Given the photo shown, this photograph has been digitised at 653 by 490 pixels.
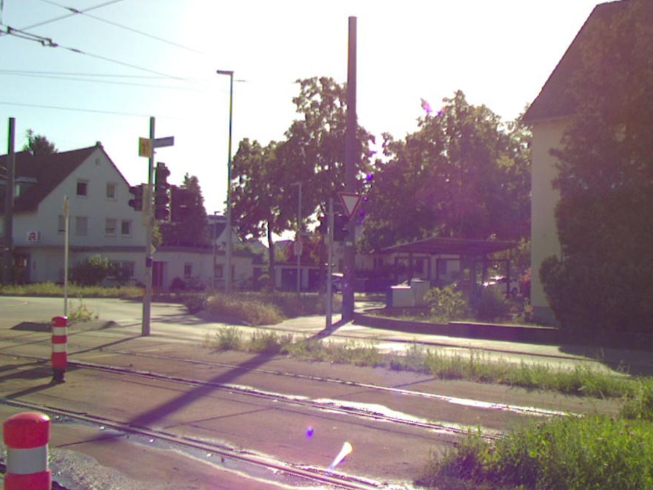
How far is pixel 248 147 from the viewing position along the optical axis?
54293 millimetres

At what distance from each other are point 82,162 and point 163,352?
156 feet

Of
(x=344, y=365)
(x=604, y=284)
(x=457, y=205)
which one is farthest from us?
(x=457, y=205)

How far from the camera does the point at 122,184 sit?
5960cm

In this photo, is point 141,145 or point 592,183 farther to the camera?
point 592,183

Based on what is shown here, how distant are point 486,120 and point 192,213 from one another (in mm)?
34525

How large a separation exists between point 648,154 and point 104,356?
13.2 metres

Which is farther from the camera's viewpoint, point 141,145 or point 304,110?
point 304,110

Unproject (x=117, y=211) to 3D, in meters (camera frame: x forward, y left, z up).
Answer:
(59.31, 16.46, 2.58)

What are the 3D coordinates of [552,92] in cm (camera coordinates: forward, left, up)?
(2451, -752, 494)

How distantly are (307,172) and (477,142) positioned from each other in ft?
36.0

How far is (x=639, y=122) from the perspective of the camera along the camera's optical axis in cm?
1779

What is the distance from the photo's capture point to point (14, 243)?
56.5 meters

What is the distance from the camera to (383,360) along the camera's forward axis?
11.5 meters

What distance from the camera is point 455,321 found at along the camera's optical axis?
23.2 m

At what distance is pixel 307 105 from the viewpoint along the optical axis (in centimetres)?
4699

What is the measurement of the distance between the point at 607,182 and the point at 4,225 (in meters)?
51.7

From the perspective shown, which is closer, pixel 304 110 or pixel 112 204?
pixel 304 110

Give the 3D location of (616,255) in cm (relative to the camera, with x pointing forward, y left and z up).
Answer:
(1740, -686, -24)

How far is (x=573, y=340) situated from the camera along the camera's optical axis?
55.6ft

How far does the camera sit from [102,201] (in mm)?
58350

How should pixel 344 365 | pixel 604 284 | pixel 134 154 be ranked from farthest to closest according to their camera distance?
pixel 604 284 > pixel 134 154 > pixel 344 365

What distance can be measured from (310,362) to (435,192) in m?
36.0
